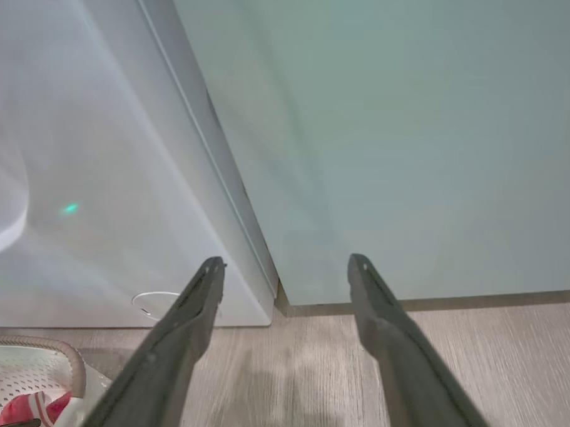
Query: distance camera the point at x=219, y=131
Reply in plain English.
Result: I'd estimate 7.5 inches.
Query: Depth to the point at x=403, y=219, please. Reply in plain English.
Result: The depth is 9.6 inches.
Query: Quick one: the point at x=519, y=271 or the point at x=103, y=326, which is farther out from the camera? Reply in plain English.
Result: The point at x=103, y=326, I'd say.
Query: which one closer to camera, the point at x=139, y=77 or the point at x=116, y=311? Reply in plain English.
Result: I'd say the point at x=139, y=77.
